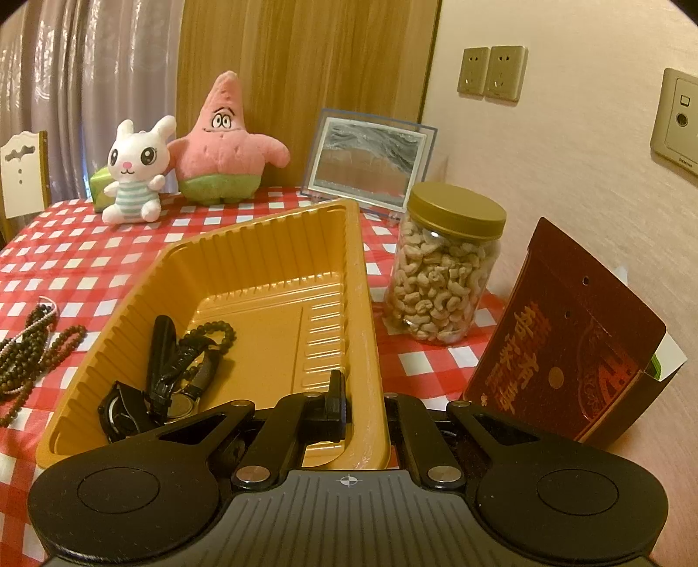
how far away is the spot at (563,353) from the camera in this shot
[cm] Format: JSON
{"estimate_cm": 13.7}
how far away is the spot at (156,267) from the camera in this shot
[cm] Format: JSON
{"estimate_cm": 24.1}
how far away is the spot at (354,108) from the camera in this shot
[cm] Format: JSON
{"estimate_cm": 55.5}
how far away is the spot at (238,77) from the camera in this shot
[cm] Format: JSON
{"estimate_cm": 47.3}
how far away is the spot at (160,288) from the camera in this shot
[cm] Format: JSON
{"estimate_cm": 23.8}
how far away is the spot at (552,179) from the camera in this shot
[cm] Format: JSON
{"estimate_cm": 28.6}
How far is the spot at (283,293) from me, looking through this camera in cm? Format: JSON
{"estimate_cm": 27.0}
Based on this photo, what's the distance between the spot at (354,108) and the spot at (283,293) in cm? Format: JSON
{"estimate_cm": 47.0}
